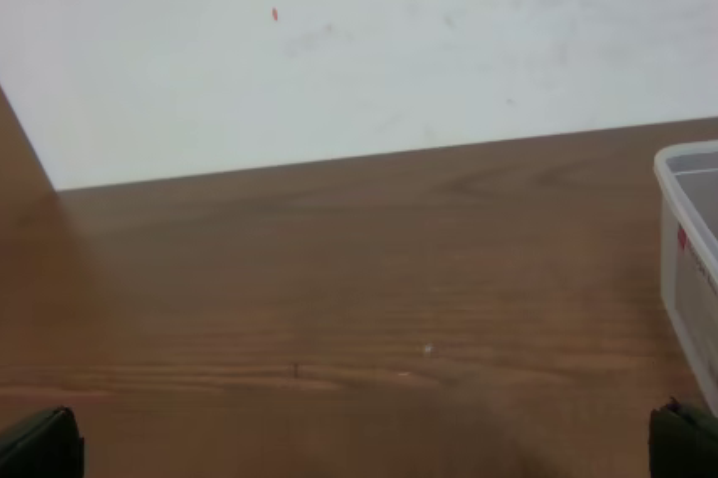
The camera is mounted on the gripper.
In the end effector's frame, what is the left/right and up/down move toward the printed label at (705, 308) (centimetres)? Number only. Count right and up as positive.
+14.1, -6.2
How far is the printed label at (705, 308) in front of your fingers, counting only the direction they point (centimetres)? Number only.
13.1
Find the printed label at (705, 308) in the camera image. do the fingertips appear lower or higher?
lower
